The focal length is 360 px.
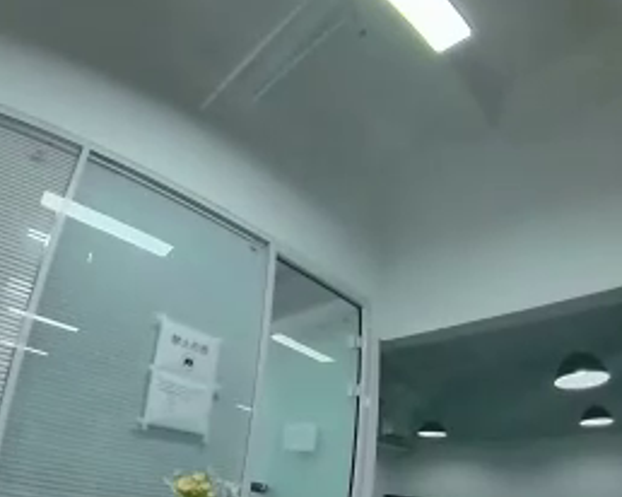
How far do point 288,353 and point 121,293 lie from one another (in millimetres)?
987

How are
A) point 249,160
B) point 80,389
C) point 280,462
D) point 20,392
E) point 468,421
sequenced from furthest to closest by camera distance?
point 468,421
point 249,160
point 280,462
point 80,389
point 20,392

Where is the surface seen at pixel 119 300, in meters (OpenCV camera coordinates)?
(-0.724, 0.170, 1.274)

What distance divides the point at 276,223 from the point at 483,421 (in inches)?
197.15

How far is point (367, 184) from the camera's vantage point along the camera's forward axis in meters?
3.09

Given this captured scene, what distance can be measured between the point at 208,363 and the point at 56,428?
2.296ft

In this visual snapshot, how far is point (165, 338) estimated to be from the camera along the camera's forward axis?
1350mm

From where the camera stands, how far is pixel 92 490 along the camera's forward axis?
2.917 ft

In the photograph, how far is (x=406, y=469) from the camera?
565.9cm

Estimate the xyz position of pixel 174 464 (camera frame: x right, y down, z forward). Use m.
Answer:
(-0.487, 0.820, 1.166)

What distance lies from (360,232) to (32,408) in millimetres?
2414

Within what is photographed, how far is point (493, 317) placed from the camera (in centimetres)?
216.8

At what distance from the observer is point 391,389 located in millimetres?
5091

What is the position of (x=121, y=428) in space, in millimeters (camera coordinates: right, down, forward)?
(-656, 627, 1071)

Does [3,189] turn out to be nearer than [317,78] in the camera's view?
Yes

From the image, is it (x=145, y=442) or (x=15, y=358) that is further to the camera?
(x=145, y=442)

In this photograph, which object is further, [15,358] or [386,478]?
[386,478]

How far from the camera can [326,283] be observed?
2326mm

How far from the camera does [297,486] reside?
1.79 m

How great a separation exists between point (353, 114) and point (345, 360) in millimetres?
1615

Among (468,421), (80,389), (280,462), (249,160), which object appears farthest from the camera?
(468,421)

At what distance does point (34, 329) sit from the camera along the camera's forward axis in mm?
982

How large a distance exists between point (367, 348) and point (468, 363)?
9.367 feet
